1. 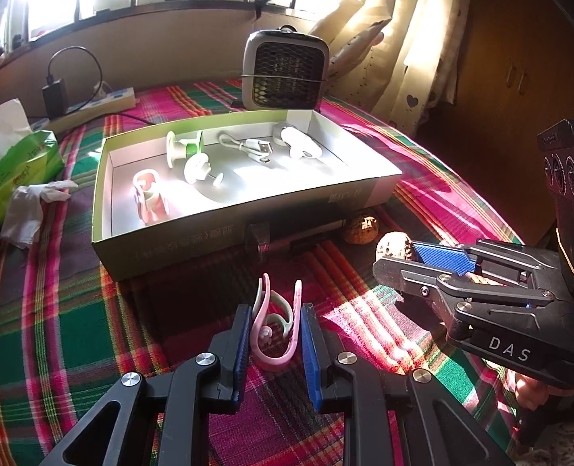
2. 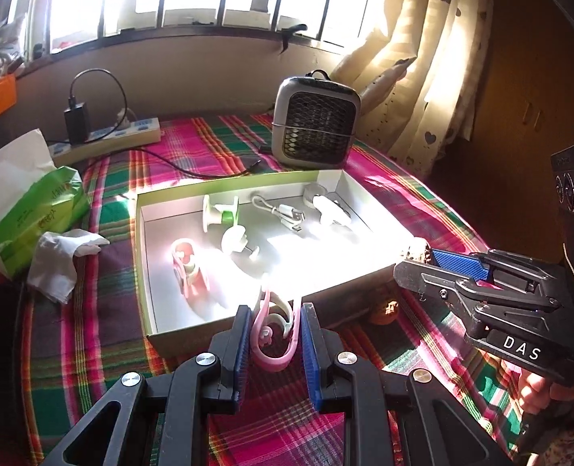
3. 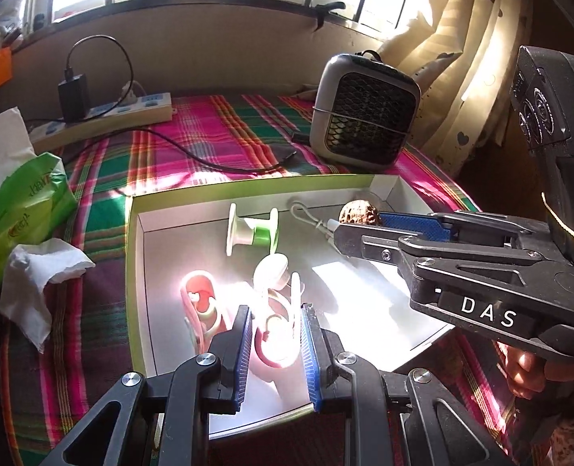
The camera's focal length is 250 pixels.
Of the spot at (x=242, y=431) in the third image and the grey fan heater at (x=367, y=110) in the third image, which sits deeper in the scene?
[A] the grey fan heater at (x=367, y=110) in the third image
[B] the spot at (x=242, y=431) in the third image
A
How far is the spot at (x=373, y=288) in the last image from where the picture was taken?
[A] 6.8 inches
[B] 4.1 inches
A
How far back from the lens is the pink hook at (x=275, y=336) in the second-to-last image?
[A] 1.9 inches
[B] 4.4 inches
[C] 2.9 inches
B
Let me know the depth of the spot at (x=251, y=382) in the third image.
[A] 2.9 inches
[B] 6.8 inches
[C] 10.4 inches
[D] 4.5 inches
D
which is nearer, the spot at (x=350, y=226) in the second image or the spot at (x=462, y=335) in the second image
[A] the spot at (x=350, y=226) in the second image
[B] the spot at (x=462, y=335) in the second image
B
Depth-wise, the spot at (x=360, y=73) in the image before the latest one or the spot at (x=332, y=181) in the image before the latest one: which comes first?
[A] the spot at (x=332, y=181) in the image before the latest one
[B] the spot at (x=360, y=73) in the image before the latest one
A
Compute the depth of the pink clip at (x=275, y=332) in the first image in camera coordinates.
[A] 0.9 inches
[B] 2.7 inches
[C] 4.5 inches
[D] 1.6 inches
C
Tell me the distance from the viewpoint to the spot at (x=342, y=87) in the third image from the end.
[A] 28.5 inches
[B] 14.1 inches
A
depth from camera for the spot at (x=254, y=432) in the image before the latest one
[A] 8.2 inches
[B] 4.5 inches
B
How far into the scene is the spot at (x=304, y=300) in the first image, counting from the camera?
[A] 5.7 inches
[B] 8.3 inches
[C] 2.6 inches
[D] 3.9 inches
A
